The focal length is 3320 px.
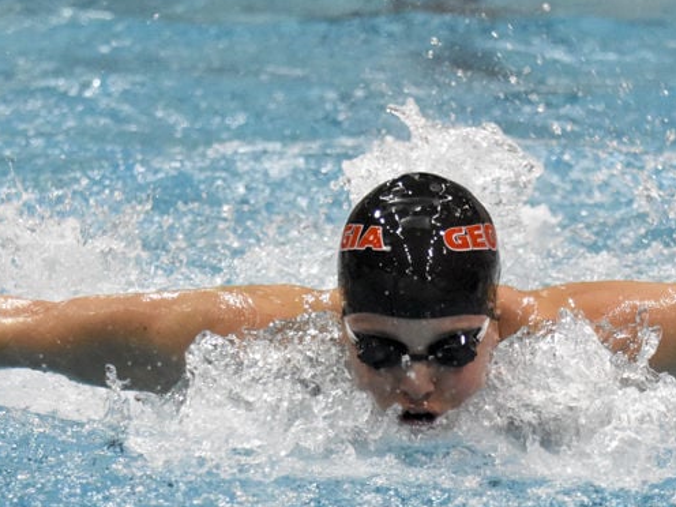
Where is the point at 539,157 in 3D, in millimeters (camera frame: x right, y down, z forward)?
(584, -279, 9637)

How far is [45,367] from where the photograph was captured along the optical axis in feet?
19.4

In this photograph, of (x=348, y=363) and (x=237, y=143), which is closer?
(x=348, y=363)

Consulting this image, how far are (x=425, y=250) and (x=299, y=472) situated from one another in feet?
2.13

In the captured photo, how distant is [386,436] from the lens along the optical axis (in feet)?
18.8

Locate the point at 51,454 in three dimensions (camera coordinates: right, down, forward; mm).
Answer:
(-518, 363, 6000)

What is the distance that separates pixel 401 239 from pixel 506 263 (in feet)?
8.78

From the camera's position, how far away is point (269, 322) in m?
5.87

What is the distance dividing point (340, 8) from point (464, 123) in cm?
277

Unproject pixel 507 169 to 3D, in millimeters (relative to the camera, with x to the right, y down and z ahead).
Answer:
(421, -208, 8240)

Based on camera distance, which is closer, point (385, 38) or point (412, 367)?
point (412, 367)

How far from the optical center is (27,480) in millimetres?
5801

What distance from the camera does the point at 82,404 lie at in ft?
21.3

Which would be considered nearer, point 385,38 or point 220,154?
point 220,154

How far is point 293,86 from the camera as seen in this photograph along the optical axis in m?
11.0

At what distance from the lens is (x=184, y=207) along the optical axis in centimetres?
885

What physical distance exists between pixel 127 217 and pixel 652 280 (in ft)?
4.78

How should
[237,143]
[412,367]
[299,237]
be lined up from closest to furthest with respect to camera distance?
[412,367]
[299,237]
[237,143]

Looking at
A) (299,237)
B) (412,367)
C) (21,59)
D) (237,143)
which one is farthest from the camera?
(21,59)

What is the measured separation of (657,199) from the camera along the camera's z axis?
879 cm

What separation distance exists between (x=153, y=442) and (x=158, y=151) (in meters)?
3.85

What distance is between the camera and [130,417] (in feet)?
20.1

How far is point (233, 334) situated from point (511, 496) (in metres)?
0.57
